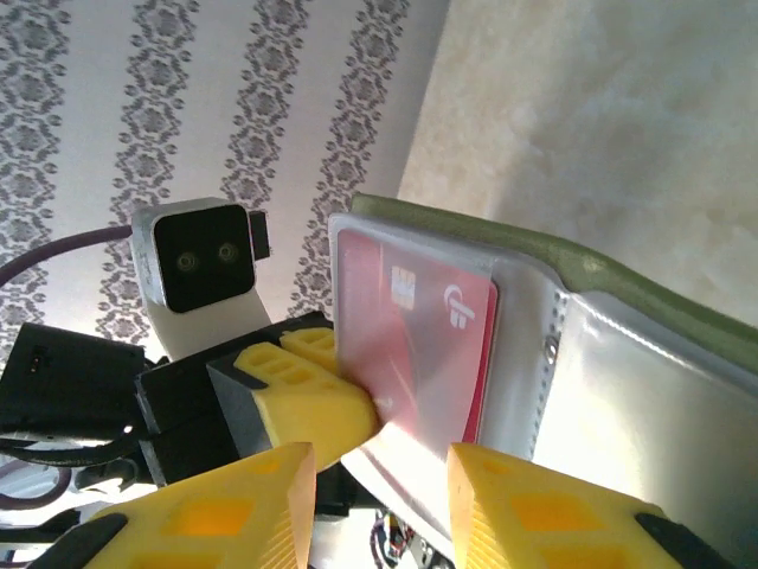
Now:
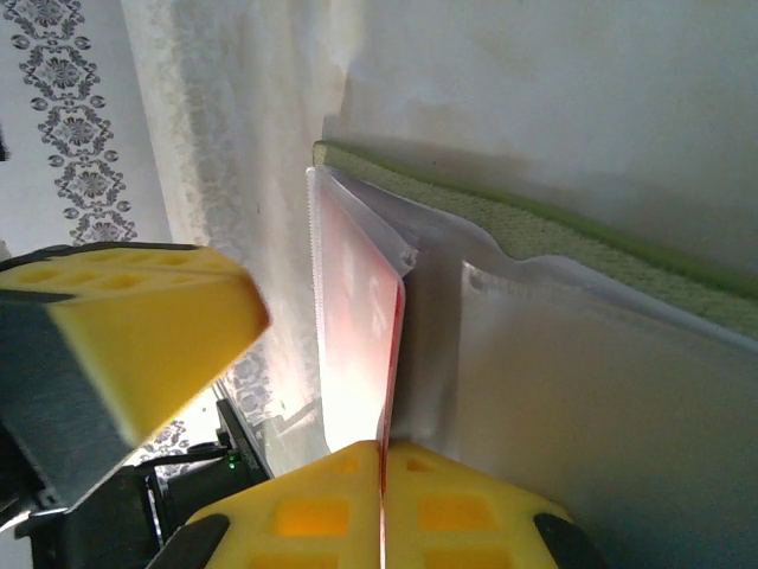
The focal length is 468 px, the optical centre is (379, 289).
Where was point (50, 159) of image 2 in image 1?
[319, 183]
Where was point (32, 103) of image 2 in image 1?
[327, 144]
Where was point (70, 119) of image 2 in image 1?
[344, 161]
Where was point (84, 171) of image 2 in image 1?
[335, 199]
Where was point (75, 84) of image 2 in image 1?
[358, 140]
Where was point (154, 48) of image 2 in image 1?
[463, 154]
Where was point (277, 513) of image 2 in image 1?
on the gripper
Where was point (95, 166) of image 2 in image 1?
[343, 198]
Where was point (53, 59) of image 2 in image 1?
[354, 121]
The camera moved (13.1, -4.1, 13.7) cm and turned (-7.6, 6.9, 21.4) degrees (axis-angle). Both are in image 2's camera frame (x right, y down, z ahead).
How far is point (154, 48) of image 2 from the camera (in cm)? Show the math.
Match in image 1: (463, 154)
Lens distortion: small
Corrected for the turn = (463, 154) rotated by (7.6, -6.9, -21.4) degrees = (341, 74)
Shift in x = 341 − 154 = 187 px
Pixels from centre = 341 − 379 = -38 px
Depth = (focal length × move right − pixels from centre × move ahead) / shift = (468 × 13.1 − (-38) × 13.7) / 187 = (6130.8 − (-520.6)) / 187 = 6651.4 / 187 = 35.6 cm
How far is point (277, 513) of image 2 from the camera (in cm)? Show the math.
Match in image 1: it moves with the camera, so can't triangulate
Depth by eye ≈ 6.8 cm
